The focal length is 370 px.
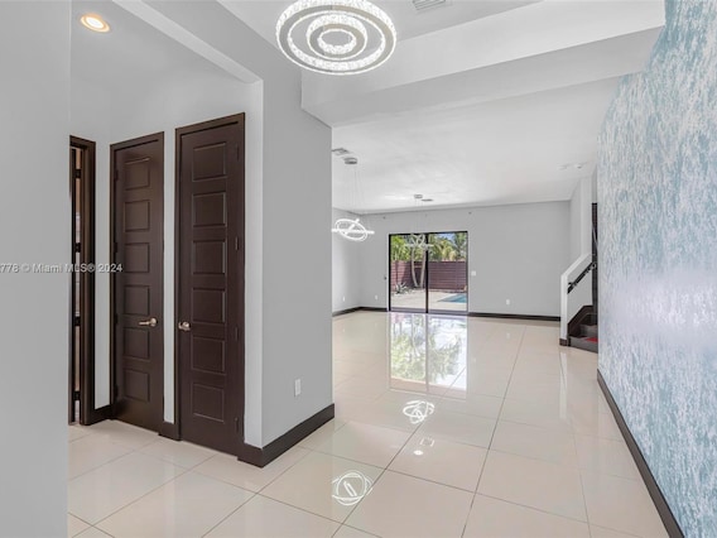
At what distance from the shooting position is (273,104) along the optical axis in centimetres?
267

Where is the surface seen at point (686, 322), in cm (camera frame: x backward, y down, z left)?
(-175, 26, -158)

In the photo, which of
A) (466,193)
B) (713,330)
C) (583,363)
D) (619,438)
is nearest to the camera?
(713,330)

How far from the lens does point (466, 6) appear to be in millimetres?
2258

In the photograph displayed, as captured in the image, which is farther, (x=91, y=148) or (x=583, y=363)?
(x=583, y=363)

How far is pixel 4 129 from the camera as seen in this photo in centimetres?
119

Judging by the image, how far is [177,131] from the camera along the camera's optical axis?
2.94 metres

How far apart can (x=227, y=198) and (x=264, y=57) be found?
1025 millimetres

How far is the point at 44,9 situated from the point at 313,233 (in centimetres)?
207

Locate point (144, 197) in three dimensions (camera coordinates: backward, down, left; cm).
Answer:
(-315, -61, 181)

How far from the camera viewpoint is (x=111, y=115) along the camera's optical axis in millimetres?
3343

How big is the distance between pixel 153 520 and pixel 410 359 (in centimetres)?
398

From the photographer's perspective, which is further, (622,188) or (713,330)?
(622,188)

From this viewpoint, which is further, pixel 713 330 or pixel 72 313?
pixel 72 313

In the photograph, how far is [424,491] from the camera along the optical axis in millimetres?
2268

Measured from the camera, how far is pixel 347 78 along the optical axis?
2.75 m

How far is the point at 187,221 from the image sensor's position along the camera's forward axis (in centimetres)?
291

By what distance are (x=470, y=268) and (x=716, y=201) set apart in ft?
27.7

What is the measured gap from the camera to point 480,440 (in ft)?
9.64

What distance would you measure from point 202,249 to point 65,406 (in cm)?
166

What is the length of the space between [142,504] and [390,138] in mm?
4235

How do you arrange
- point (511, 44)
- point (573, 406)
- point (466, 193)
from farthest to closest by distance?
point (466, 193)
point (573, 406)
point (511, 44)

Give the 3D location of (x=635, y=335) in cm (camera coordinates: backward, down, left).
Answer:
(-266, 49, -203)
